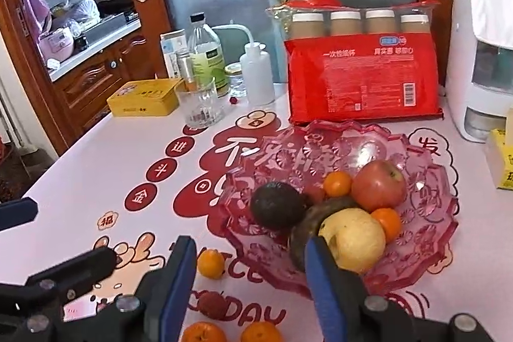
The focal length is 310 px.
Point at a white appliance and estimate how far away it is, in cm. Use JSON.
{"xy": [491, 79], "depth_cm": 36.7}
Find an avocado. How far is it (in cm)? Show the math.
Position in the image: (275, 206)
Endpoints: (254, 217), (300, 194)
Size in the image = sqrt((300 - 254)^2 + (217 - 194)^2) = 51 px
Actual size ≈ 5.8 cm
Distance from the camera = focal length * actual size / size in the image = 310 * 5.8 / 51 = 35.3 cm
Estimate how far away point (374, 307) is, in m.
0.08
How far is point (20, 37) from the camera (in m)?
0.95
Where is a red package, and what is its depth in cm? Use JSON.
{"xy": [346, 77], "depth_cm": 49.2}
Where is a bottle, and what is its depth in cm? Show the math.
Position in the image: (202, 41)
Endpoints: (192, 59), (222, 51)
Size in the image = sqrt((222 - 192)^2 + (59 - 51)^2) = 31 px
Actual size ≈ 6.7 cm
Distance from the camera = focal length * actual size / size in the image = 310 * 6.7 / 31 = 67.0 cm
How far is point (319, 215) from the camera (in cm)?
35.6
